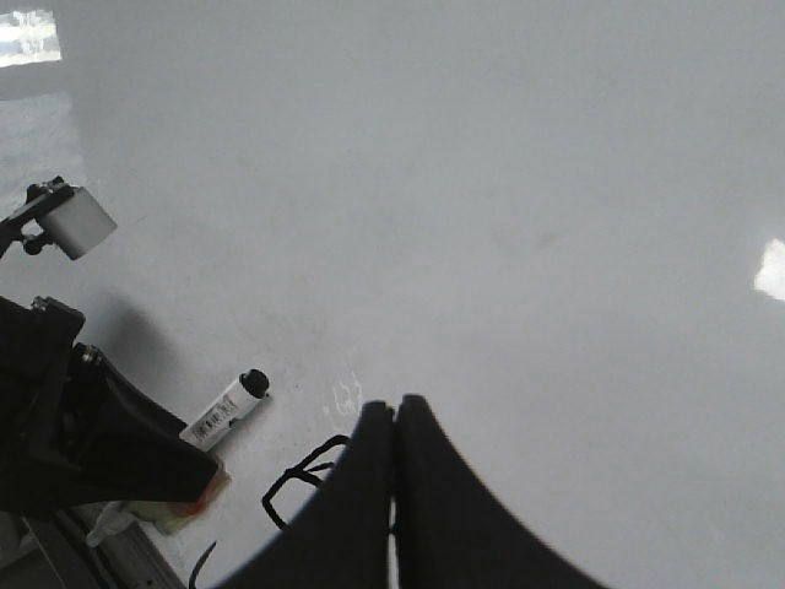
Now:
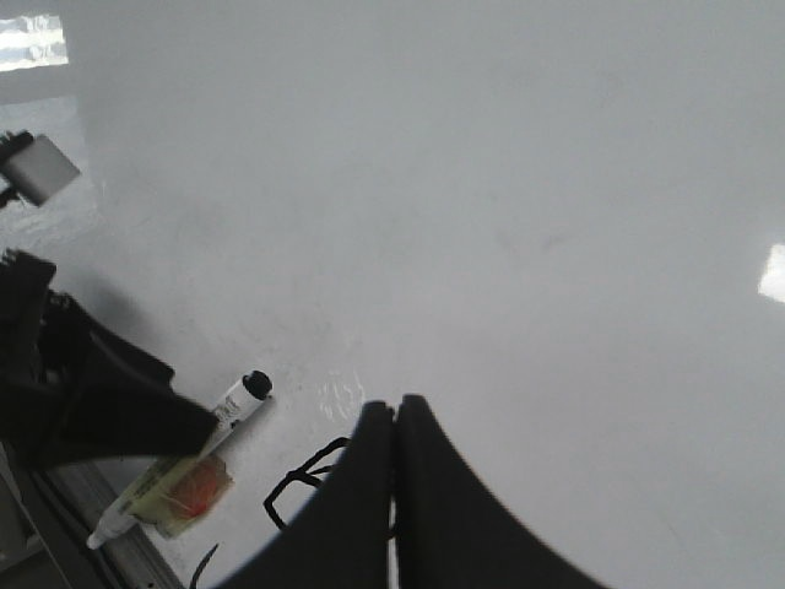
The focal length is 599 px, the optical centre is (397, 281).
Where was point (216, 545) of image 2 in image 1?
[214, 542]
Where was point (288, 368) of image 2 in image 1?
[285, 367]
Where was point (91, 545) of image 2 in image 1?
[89, 543]
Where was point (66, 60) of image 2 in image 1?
[60, 56]
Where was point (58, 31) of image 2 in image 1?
[51, 26]
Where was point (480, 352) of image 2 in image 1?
[476, 350]
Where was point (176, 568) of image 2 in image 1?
[174, 566]
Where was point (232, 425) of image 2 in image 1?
[230, 423]
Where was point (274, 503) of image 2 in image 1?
[272, 501]
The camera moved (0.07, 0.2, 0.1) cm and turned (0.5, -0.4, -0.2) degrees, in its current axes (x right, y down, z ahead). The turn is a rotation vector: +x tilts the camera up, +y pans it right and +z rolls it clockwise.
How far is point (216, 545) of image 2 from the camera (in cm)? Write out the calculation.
In image 1: (214, 542)
Lens distortion: small
Corrected for the turn = (214, 542) rotated by (-0.5, 0.4, 0.2) degrees = (217, 547)
Parallax in y = 547 - 545 = 2 px, too small to triangulate
Depth ~ 29.8 cm
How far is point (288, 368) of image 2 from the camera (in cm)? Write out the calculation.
In image 1: (285, 367)
Lens distortion: small
Corrected for the turn = (285, 367) rotated by (-0.5, 0.4, 0.2) degrees = (289, 372)
Parallax in y = 372 - 368 = 4 px, too small to triangulate
Depth ~ 32.0 cm
